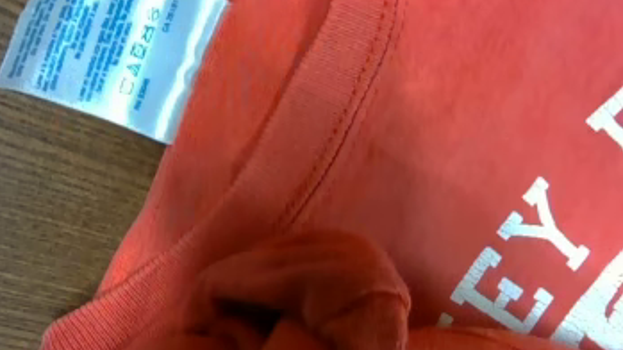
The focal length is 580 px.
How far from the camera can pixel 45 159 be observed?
0.12 metres

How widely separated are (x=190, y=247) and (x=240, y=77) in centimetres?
4.3

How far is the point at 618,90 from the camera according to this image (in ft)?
0.61

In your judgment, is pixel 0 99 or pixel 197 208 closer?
pixel 0 99

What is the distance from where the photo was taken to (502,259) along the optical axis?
186mm

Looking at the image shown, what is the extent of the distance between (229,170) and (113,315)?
45 millimetres

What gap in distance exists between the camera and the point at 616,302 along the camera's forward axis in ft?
0.70

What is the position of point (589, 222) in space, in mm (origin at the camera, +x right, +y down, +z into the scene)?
(93, 16, 197)

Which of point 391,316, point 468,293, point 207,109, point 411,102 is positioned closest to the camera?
point 391,316

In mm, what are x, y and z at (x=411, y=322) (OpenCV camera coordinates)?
(31, 46, 177)

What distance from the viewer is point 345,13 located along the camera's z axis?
0.14m

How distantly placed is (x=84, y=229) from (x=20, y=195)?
0.052ft

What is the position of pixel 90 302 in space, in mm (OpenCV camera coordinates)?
(-53, 31, 134)

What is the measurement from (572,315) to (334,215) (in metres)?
0.11

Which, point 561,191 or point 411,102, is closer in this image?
point 411,102

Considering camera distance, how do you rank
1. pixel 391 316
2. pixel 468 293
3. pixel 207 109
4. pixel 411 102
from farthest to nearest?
pixel 468 293
pixel 411 102
pixel 207 109
pixel 391 316

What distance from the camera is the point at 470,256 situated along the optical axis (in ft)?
0.59

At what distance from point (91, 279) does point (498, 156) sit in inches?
4.68

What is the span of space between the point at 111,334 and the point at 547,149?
0.14 meters

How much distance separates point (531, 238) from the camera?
18.8 centimetres

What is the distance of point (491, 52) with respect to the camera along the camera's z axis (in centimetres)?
16.6

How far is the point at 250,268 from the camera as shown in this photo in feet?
0.45

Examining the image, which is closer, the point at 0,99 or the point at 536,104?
the point at 0,99
